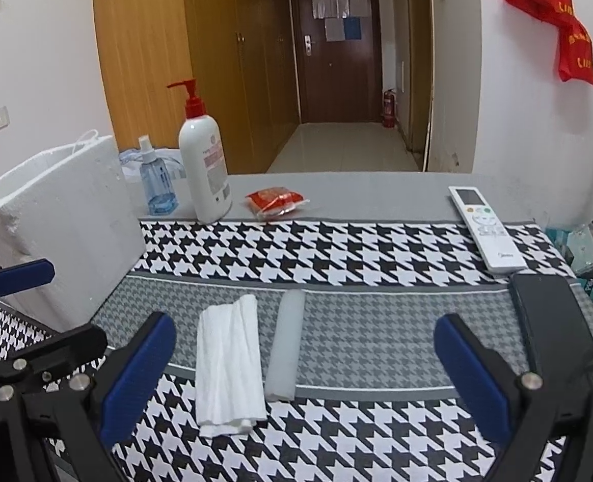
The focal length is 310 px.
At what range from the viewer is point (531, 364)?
0.188 metres

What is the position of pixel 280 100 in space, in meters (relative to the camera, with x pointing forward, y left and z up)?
(2.854, 0.164, 1.382)

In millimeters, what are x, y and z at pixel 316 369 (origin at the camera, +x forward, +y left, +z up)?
(231, -15, -101)

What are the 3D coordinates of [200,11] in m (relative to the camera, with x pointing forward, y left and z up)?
(1.207, 0.493, 1.143)

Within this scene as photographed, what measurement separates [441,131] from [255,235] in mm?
1673

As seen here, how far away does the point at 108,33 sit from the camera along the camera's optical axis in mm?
1152

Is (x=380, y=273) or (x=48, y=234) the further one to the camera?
(x=380, y=273)

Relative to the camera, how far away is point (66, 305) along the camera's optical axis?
0.820 ft

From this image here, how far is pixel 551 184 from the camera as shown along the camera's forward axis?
43.68 inches

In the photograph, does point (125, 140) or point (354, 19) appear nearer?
point (125, 140)

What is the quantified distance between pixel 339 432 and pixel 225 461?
80 mm

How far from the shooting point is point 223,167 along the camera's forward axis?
0.432 m

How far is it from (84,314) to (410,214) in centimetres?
42.1

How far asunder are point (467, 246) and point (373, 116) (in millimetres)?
3680

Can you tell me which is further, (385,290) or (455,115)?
(455,115)

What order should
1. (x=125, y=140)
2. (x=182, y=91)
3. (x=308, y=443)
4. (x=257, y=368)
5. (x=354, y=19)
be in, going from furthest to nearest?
(x=354, y=19) > (x=125, y=140) > (x=182, y=91) > (x=257, y=368) > (x=308, y=443)

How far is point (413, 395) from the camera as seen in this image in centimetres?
19.9

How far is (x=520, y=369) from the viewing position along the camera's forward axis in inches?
7.57

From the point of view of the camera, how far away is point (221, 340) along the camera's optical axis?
0.249m

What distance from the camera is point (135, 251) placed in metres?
0.366

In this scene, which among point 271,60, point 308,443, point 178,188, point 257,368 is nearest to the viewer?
point 308,443

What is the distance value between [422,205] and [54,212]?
453mm

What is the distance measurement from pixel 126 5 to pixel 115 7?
7.8 centimetres
